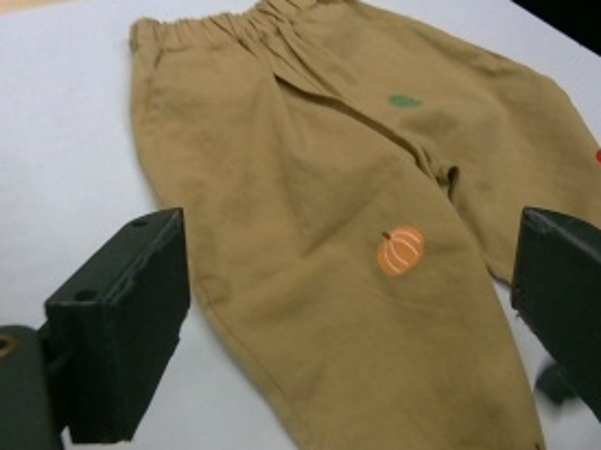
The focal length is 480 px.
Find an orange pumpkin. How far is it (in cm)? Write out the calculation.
Location: (401, 250)
Endpoints: (401, 226), (401, 274)
Apparent span = 274 − 226 = 48 px
True span ≈ 2.7 cm
Distance from the camera = focal length × true span / apparent span = 480 × 2.7 / 48 = 27.0 cm
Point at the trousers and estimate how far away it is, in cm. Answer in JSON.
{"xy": [344, 193], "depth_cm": 27.9}
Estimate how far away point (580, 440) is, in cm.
23.0
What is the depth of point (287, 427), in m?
0.213
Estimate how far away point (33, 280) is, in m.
0.236
